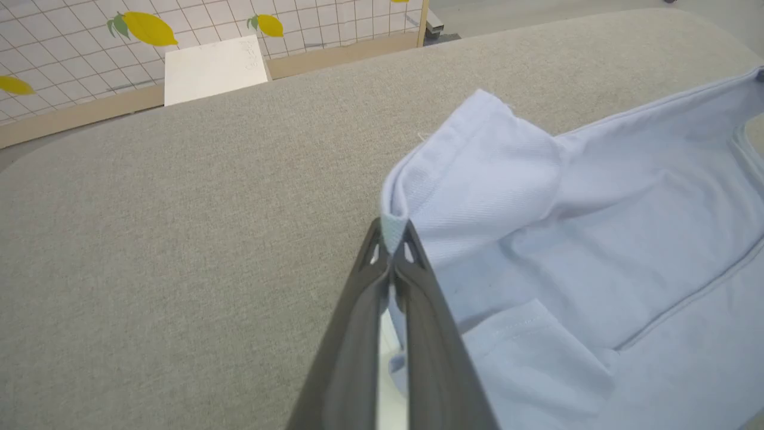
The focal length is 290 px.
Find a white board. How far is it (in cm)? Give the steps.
Pixel: (215, 65)
Endpoints: (164, 79), (262, 57)
Apparent size = sqrt((262 - 164)^2 + (79 - 57)^2) = 100 px
True size ≈ 22.2 cm
Distance = focal length * true size / apparent size = 290 * 22.2 / 100 = 64.4 cm
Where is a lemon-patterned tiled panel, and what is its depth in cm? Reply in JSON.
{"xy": [71, 36], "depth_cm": 57.0}
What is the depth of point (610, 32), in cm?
40.6
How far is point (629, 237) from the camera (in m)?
0.242
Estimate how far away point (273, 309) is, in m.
0.207
